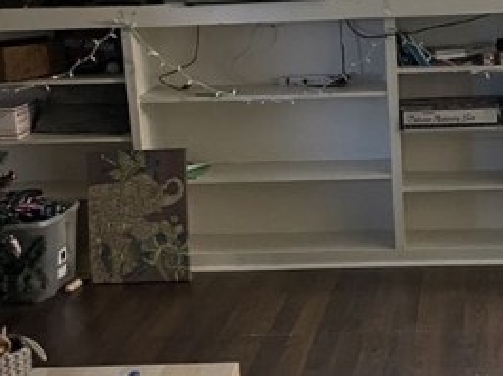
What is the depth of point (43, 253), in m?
3.87
